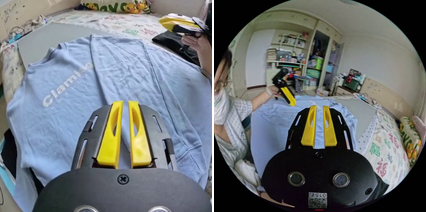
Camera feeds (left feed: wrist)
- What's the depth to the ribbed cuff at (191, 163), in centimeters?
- Somewhere near 17.8 cm.
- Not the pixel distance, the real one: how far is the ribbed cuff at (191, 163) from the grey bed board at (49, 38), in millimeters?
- 1188 mm or so.
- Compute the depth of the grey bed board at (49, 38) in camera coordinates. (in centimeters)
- Around 72.2 cm.
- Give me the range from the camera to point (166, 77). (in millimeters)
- Close to 361 mm.
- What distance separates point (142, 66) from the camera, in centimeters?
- About 39.4 cm.
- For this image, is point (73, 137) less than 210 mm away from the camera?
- no
